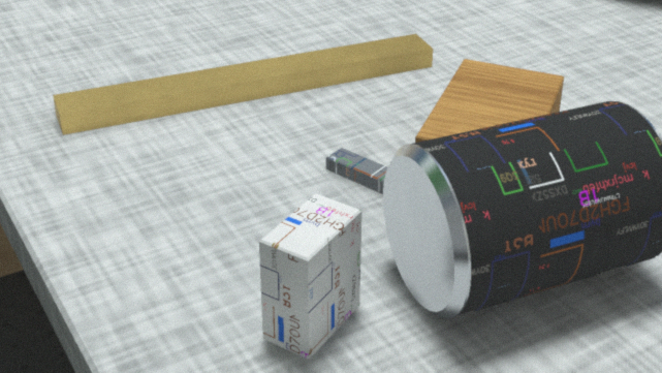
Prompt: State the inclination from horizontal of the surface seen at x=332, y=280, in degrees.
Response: 90

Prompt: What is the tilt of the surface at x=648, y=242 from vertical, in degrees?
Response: 9

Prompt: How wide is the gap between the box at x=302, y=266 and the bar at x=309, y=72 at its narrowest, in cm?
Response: 17

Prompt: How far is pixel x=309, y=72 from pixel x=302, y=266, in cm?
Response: 23

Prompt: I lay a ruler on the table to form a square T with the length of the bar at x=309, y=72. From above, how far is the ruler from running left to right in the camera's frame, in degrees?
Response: 68

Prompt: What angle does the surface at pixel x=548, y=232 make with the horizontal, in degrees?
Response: 70

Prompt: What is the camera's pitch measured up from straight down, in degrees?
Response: 56

